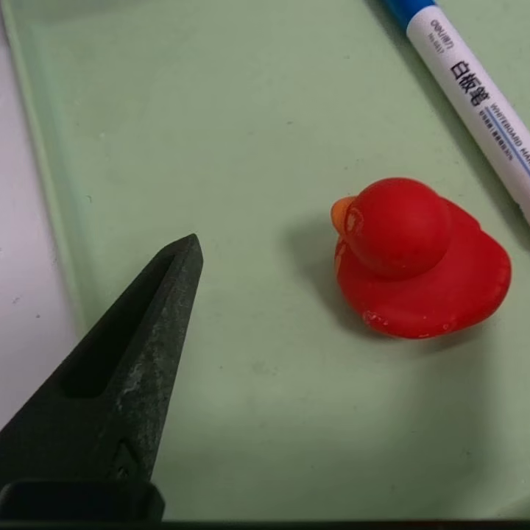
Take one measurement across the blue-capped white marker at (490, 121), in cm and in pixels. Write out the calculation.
Actual span: about 1.7 cm
Edge pixels: (471, 134), (512, 107)
Span in pixels = sqrt((512 - 471)^2 + (134 - 107)^2) = 49 px
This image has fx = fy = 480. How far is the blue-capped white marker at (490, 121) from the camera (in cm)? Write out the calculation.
Distance from the camera = focal length * actual span / span in pixels = 480 * 1.7 / 49 = 16.7 cm
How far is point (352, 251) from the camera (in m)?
0.134
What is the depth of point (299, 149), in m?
0.176
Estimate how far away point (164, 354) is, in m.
0.093
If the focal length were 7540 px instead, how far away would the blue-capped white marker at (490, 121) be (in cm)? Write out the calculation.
Distance from the camera = focal length * actual span / span in pixels = 7540 * 1.7 / 49 = 261.6 cm
